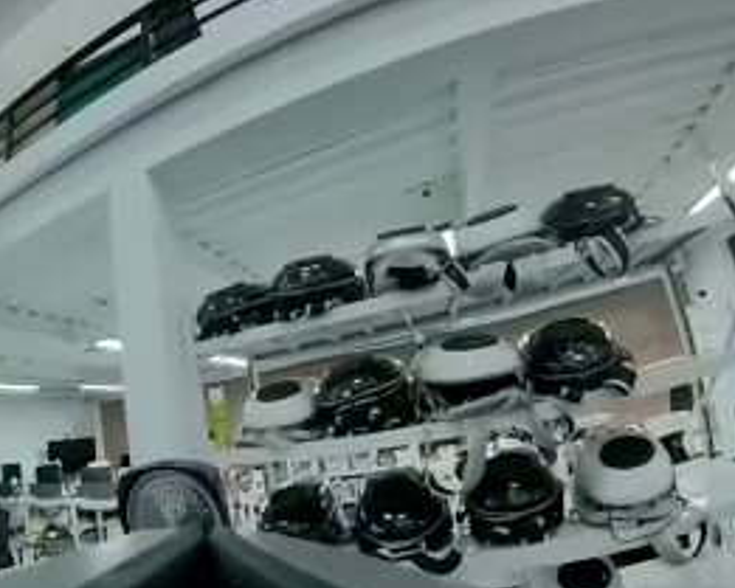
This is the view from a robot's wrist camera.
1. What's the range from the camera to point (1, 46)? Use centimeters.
about 265.4 cm
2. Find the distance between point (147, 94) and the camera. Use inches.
about 61.8 in
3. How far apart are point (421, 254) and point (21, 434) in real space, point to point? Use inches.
about 266.7 in
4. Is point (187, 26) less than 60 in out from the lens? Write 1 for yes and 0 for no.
0
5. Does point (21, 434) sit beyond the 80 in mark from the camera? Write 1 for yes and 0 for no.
1
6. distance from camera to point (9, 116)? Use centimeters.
about 220.7 cm
